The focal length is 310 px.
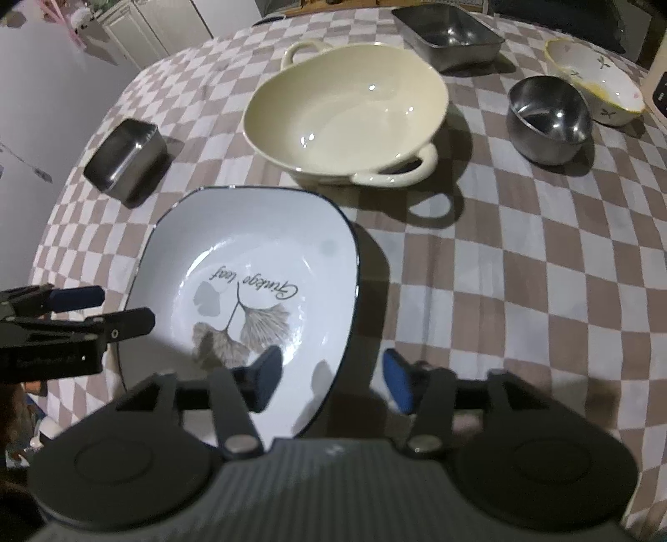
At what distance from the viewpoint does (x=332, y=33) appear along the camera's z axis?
1.170 feet

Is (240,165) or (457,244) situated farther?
(240,165)

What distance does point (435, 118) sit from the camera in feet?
0.738

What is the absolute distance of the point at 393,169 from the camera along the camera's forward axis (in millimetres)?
211

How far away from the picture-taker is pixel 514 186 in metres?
0.227

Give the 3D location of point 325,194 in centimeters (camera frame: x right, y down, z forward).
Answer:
(-0.8, -7.6, 25.6)

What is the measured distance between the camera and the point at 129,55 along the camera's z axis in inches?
63.28

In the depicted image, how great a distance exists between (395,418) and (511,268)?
0.453 ft

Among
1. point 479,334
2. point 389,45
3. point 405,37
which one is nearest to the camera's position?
point 479,334

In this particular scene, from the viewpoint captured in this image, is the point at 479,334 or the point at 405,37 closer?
the point at 479,334

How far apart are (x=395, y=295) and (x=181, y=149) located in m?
0.314

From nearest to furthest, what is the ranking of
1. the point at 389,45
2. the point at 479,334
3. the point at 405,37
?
the point at 479,334
the point at 389,45
the point at 405,37

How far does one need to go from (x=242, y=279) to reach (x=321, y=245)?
6.9cm

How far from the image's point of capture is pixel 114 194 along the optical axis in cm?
27.6

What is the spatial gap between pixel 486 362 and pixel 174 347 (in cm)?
23.5

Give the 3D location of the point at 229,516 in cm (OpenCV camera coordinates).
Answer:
(-1.7, 3.8, 3.8)

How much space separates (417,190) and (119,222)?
346mm

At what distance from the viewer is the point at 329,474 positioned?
4.9 cm

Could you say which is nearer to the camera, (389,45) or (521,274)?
(521,274)

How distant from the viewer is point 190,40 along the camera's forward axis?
1.597 metres

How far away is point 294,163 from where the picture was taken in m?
0.253

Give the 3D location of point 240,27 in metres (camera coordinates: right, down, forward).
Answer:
(-0.648, -1.756, 1.510)

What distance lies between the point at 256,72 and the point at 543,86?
0.368m
